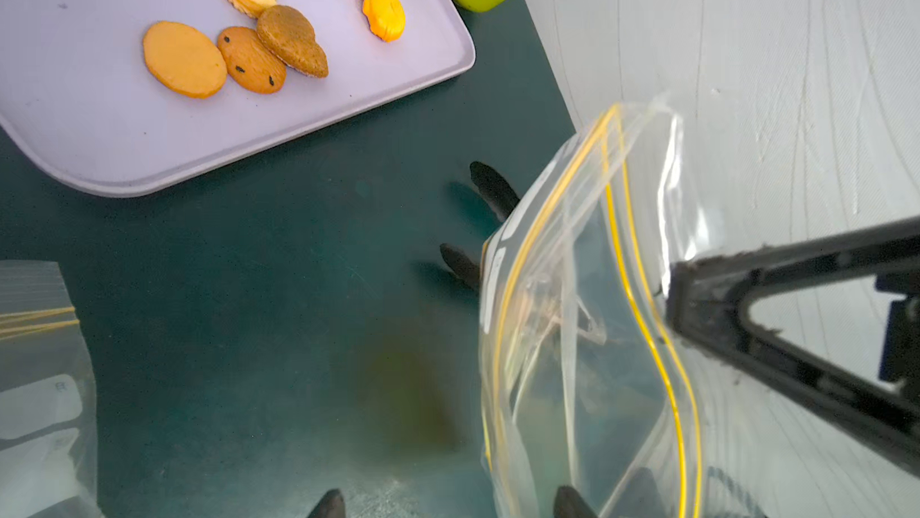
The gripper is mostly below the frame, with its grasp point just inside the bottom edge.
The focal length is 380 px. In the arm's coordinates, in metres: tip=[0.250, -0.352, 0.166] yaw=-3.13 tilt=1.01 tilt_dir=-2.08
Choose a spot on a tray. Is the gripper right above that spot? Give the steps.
Tray: at (36, 39)
Spot straight below the gripper: (275, 481)
Error right in the image ~ -0.144 m
Error up in the image ~ 0.194 m
Image right, in the arm's axes = (cos(yaw), sin(yaw)) = (cos(-3.13), sin(-3.13)) = (-1.000, -0.012)
Image up, in the arm's axes = (-sin(yaw), cos(yaw)) = (0.012, -1.000)
Move = error right * image right + error up * image up = -0.144 * (-1.000, -0.012) + 0.194 * (0.012, -1.000) = (0.146, -0.192) m
Goal = tip + move = (0.250, -0.352) + (0.146, -0.192) = (0.396, -0.544) m
Length of the move = sqrt(0.146**2 + (-0.192)**2) = 0.241 m
Lined up (within 0.02 m)? 0.241 >= 0.02, so no
